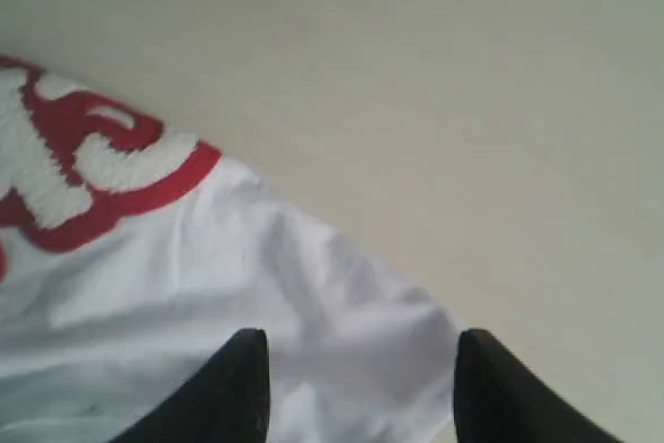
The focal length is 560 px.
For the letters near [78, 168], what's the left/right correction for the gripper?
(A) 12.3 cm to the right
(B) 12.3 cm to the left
(B)
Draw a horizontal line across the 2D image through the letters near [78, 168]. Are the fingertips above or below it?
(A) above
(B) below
(B)
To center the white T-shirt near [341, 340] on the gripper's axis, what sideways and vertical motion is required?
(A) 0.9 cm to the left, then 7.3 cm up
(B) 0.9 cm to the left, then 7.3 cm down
(B)
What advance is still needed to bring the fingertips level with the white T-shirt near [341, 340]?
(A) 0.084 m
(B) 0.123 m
(B)
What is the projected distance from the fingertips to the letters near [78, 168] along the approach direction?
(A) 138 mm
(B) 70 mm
(A)
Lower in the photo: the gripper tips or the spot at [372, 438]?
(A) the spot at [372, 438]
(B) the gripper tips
(A)
